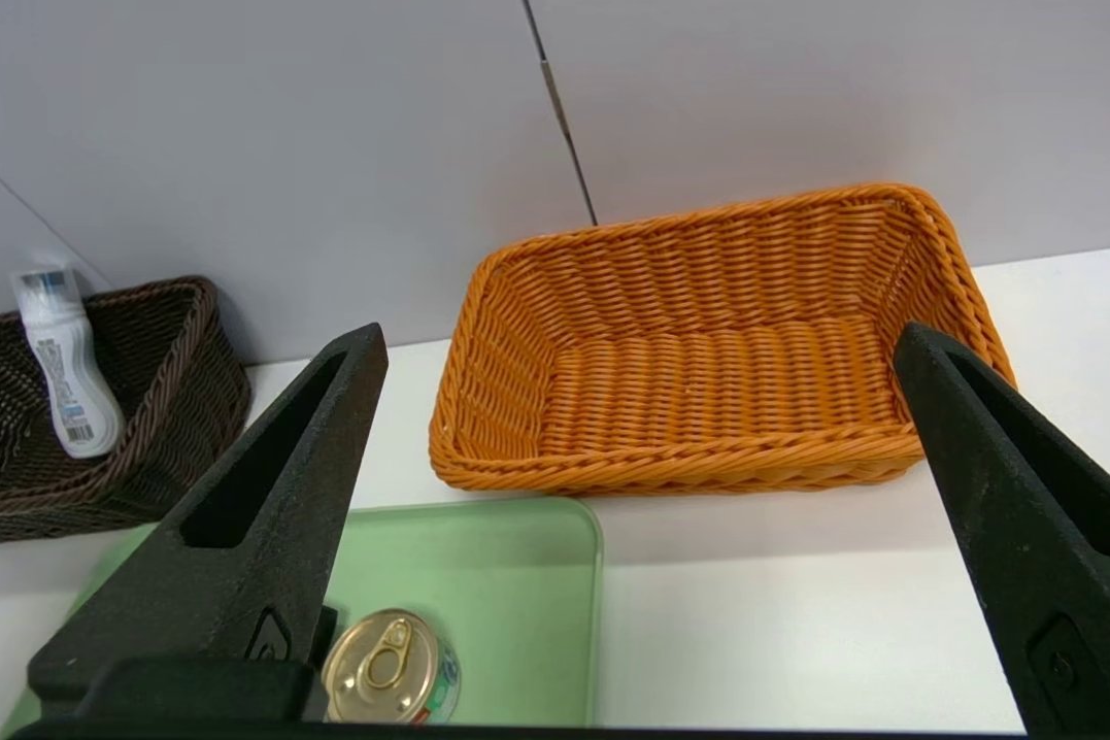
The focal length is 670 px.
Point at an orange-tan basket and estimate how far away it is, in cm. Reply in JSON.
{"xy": [720, 337], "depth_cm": 47.5}
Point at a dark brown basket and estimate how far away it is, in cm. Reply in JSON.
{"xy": [172, 409], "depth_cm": 46.2}
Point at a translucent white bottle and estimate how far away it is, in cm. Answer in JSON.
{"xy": [64, 364], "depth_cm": 51.5}
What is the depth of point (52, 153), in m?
0.453
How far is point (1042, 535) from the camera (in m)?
0.077
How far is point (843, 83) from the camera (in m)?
0.380
